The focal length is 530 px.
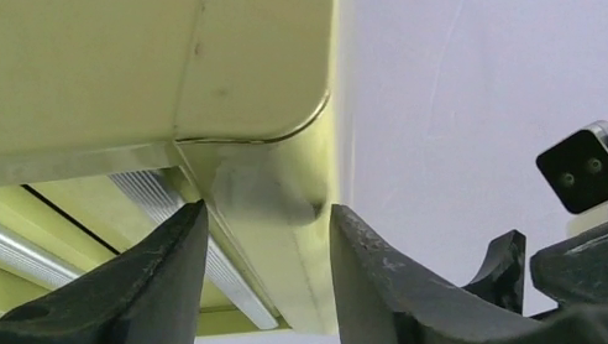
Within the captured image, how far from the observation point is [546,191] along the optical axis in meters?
0.509

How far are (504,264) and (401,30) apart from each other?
26.0 cm

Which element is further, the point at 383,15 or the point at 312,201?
the point at 383,15

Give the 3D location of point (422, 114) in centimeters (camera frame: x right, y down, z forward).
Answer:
(10.8, -5.4, 49.8)

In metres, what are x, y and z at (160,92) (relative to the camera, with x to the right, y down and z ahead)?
(-0.032, -0.017, 0.114)

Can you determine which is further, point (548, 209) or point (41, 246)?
point (548, 209)

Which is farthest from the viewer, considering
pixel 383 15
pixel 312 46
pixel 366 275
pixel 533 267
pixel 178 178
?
pixel 383 15

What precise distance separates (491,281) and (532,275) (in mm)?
113

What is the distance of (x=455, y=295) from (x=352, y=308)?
25mm

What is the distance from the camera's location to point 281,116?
0.108m

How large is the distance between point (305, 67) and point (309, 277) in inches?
4.16

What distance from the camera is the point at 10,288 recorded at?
24.8cm

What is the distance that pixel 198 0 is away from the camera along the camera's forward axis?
0.398ft

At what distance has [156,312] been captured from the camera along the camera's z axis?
8.4cm

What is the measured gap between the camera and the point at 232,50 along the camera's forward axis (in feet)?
0.378

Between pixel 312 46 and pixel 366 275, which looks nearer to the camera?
pixel 366 275

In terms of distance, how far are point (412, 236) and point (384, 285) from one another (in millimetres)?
438

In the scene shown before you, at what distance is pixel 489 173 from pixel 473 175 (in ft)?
0.049

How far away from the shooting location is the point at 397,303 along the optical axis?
0.260ft

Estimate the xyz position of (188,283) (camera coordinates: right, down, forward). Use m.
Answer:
(-0.025, 0.024, 0.114)

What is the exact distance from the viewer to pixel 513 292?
11.56 inches

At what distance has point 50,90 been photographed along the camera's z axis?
4.65 inches

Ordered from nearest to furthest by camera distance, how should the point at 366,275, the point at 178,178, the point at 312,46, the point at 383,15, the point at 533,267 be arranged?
the point at 366,275 → the point at 312,46 → the point at 178,178 → the point at 533,267 → the point at 383,15
